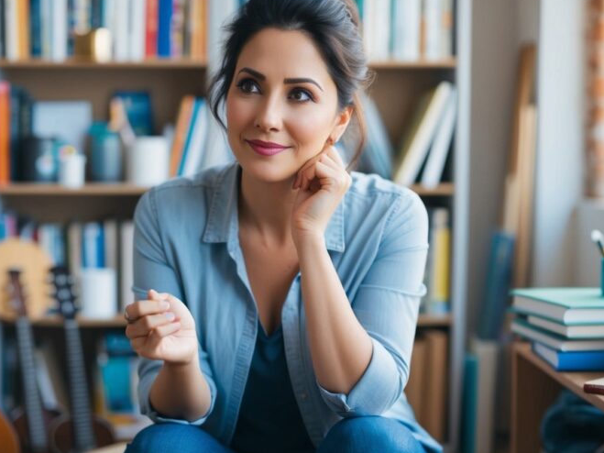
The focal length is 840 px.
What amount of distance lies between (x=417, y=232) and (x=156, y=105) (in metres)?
1.67

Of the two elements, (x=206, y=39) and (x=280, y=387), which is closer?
(x=280, y=387)

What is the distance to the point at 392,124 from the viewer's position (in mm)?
3074

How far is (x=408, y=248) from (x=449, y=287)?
134 cm

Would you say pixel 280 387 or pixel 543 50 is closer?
pixel 280 387

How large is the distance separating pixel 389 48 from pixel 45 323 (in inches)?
57.8

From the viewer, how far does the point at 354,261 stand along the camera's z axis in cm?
157

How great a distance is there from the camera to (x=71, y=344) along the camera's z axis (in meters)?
2.60

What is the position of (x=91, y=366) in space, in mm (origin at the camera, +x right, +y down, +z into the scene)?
(-771, 511, 3062)

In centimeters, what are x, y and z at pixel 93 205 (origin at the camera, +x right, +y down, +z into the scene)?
(-76, -8, 304)

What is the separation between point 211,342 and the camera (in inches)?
60.8

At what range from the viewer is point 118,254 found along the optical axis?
2853 mm

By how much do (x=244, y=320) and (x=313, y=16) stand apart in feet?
1.83

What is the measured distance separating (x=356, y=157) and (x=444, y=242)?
4.12 feet

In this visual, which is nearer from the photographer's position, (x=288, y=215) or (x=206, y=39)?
(x=288, y=215)

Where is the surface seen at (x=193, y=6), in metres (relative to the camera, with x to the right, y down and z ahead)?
(-0.35, -0.72, 2.73)

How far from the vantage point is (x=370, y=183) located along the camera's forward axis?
1.66 metres

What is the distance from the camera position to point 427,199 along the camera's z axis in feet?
9.86

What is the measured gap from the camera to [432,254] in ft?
9.28

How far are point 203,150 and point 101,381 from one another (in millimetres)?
855

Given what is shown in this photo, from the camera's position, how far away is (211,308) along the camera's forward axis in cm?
155
